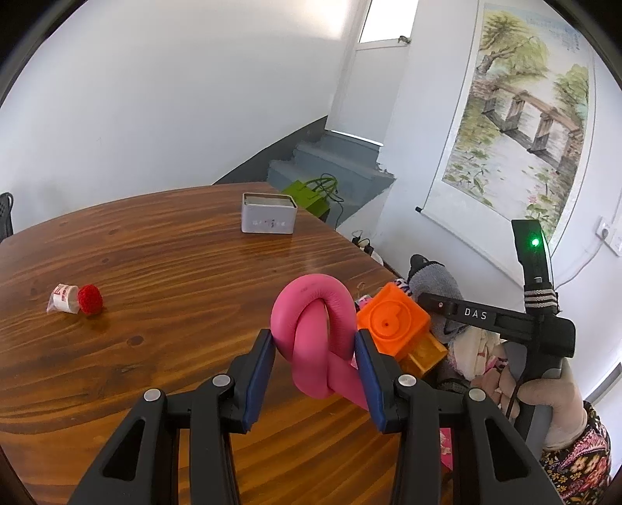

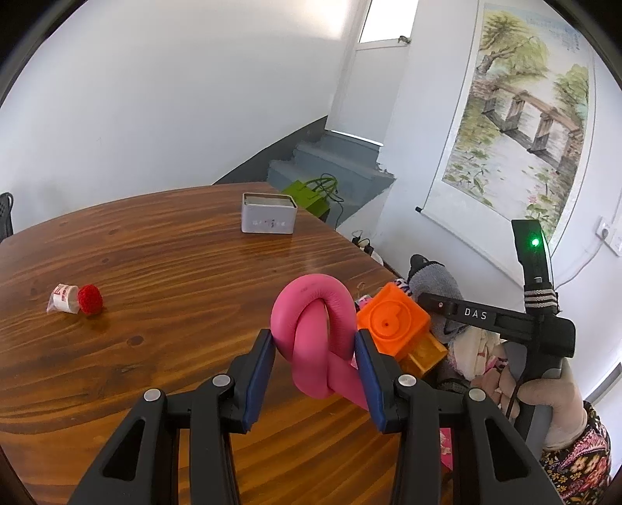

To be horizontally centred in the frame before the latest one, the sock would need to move left.
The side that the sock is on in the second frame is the right.
